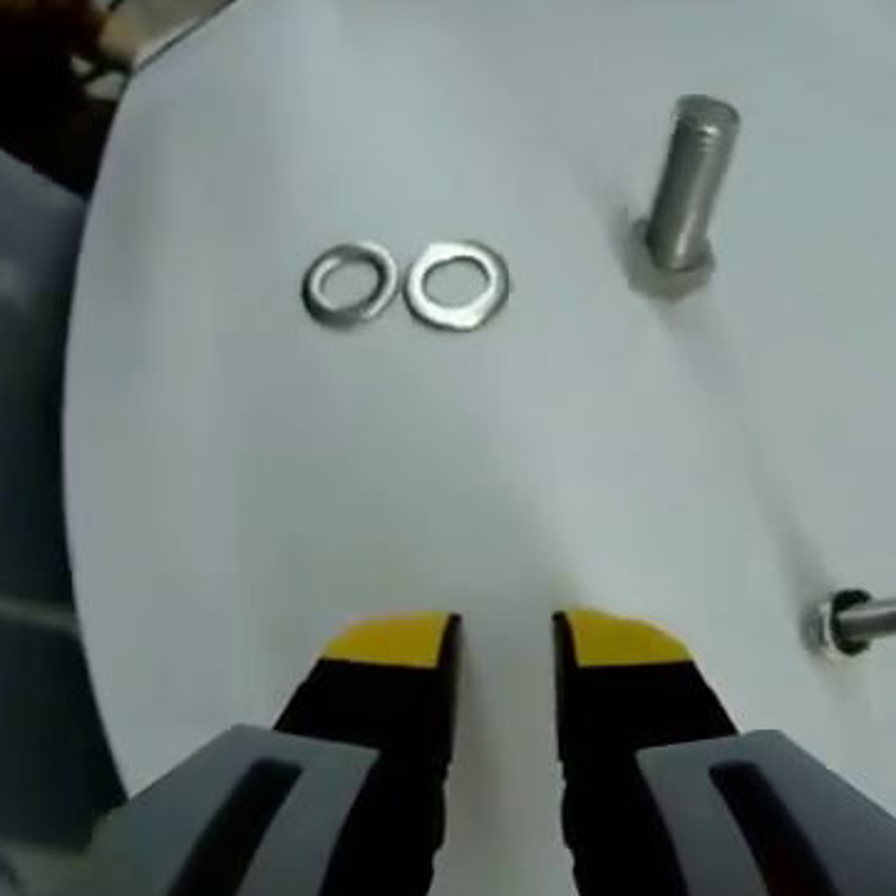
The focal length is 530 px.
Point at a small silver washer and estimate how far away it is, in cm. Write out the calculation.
Pixel: (477, 311)
Edge pixels: (405, 286), (510, 286)
Size in the image = 510 - 405 = 105 px
Actual size ~ 3.6 cm
Distance from the camera = focal length * actual size / size in the image = 530 * 3.6 / 105 = 18.2 cm
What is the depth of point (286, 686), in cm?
12.3
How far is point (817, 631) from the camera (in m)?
0.12
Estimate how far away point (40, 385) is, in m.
0.18
